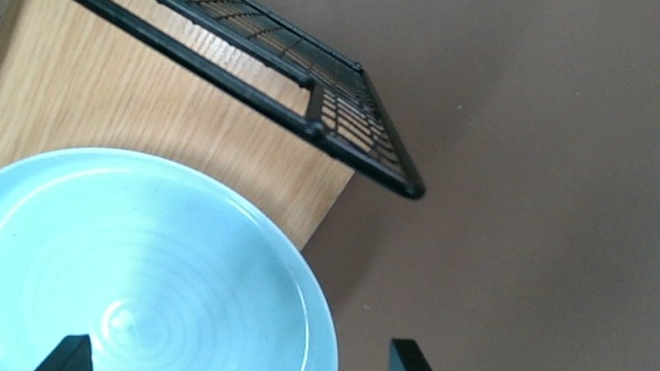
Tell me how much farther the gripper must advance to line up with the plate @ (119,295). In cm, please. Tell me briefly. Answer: Roughly 6.0 centimeters ahead of the tips.
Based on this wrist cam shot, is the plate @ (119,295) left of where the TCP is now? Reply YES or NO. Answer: YES.
